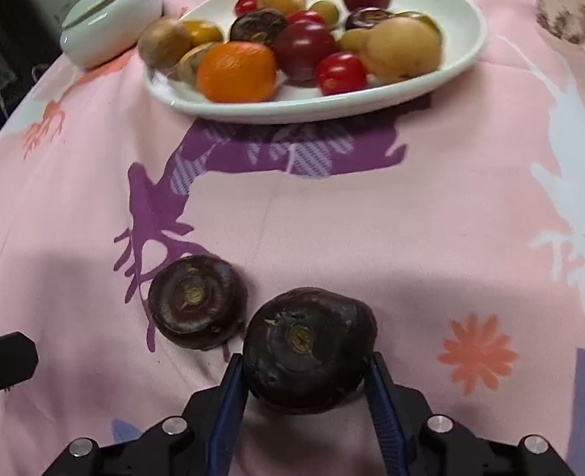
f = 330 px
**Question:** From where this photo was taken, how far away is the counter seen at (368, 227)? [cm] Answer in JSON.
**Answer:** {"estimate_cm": 14.9}

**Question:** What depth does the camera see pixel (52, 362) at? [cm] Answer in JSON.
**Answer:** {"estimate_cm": 15.4}

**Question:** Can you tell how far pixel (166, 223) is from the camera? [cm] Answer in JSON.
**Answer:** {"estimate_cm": 17.4}

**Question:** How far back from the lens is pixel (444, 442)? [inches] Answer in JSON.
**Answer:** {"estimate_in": 2.4}

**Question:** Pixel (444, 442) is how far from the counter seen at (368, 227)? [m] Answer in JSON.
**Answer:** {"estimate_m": 0.102}

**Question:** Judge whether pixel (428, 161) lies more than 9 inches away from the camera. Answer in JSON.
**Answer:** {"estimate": false}

